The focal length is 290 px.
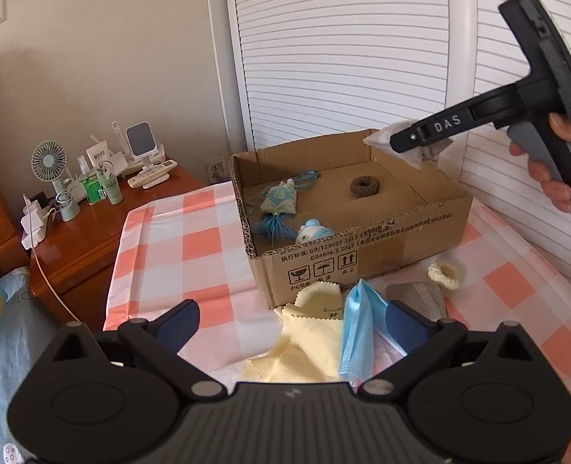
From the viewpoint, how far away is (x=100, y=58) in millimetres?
638

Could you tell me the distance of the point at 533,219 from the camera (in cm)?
37.7

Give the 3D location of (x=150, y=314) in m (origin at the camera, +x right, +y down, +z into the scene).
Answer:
(-0.153, 0.093, 0.297)

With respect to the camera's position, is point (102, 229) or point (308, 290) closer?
point (308, 290)

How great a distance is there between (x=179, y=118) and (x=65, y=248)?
0.602 m

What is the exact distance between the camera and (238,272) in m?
0.343

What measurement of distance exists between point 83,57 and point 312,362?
965mm

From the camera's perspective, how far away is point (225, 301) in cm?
31.0

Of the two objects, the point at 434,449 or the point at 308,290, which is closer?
the point at 434,449

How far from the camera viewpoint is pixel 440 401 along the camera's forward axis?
5.0 cm

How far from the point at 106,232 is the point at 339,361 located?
0.550 meters

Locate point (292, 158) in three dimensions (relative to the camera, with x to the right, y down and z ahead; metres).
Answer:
(0.011, -0.121, 0.468)

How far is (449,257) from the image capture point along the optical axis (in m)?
0.317

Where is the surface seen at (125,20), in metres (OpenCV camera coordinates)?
(-0.499, -0.653, 0.623)

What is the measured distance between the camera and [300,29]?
0.627 metres

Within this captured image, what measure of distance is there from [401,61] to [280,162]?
13.12 inches

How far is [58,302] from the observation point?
0.469 m

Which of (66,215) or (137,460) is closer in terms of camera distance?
(137,460)

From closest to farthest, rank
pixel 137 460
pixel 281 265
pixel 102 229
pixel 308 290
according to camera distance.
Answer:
pixel 137 460, pixel 281 265, pixel 308 290, pixel 102 229

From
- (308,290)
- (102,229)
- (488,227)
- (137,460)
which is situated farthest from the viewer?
(102,229)

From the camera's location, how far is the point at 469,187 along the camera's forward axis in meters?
0.468

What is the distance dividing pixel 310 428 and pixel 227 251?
13.34 inches

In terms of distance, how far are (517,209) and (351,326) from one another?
42.3 centimetres
